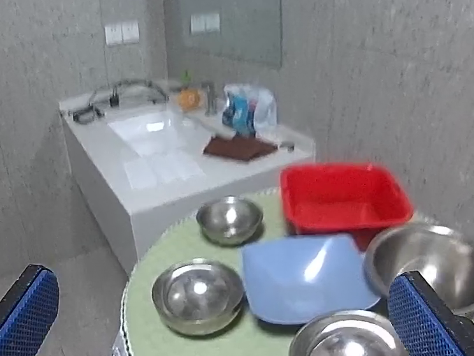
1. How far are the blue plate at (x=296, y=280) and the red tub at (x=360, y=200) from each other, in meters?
0.307 m
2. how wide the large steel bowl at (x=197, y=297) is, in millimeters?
119 mm
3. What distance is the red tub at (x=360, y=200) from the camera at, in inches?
30.3 in
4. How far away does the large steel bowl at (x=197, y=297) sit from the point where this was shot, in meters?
0.513 m
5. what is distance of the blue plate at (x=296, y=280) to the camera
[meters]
0.536 m
